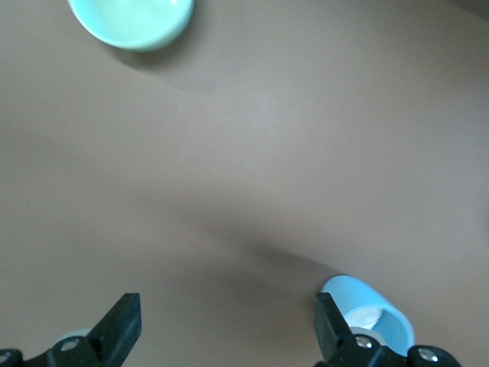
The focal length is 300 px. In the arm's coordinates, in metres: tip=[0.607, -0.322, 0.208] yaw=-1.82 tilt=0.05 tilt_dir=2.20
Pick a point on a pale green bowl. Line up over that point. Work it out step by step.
Pale green bowl: at (138, 26)
Going straight down, the gripper lands at: (244, 214)
Gap right in the image ≈ -0.122 m
Gap up in the image ≈ 0.230 m
Image right, in the arm's axes = (cos(yaw), sin(yaw)) = (cos(-1.82), sin(-1.82)) = (-0.247, -0.969)
Image up, in the arm's axes = (-sin(yaw), cos(yaw)) = (0.969, -0.247)
Move = gap right × image right + gap up × image up = -0.122 × (-0.247, -0.969) + 0.230 × (0.969, -0.247) = (0.253, 0.061) m
New position = tip + move = (0.607, -0.322) + (0.253, 0.061) = (0.860, -0.261) m
Length of the move = √(0.253² + 0.061²) = 0.260 m
Already lined up (within 0.02 m)? 0.260 ≥ 0.02, so no
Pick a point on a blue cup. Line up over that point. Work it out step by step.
Blue cup: at (364, 307)
Going straight down, the gripper lands at: (244, 214)
Gap right in the image ≈ 0.125 m
Gap up in the image ≈ -0.081 m
Image right, in the arm's axes = (cos(yaw), sin(yaw)) = (cos(-1.82), sin(-1.82)) = (-0.247, -0.969)
Image up, in the arm's axes = (-sin(yaw), cos(yaw)) = (0.969, -0.247)
Move = gap right × image right + gap up × image up = 0.125 × (-0.247, -0.969) + (-0.081) × (0.969, -0.247) = (-0.109, -0.101) m
New position = tip + move = (0.607, -0.322) + (-0.109, -0.101) = (0.498, -0.423) m
Length of the move = √((-0.109)² + (-0.101)²) = 0.149 m
Already lined up (within 0.02 m)? 0.149 ≥ 0.02, so no
